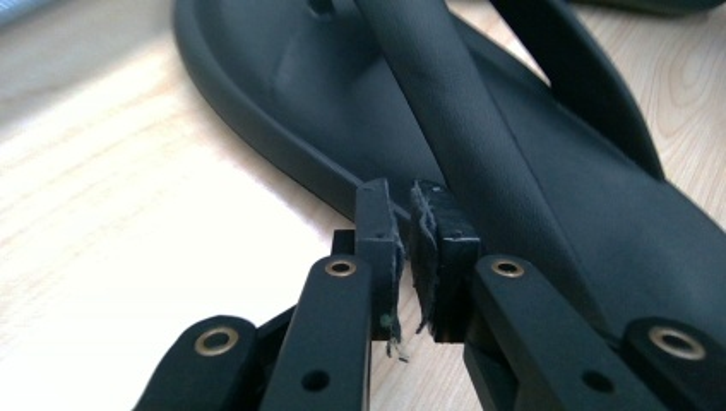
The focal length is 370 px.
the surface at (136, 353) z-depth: 11.7 centimeters.
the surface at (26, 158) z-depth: 13.1 centimeters.
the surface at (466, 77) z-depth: 11.3 centimeters.
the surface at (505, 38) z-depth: 21.1 centimeters.
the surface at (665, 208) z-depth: 15.7 centimeters.
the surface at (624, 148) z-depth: 15.9 centimeters.
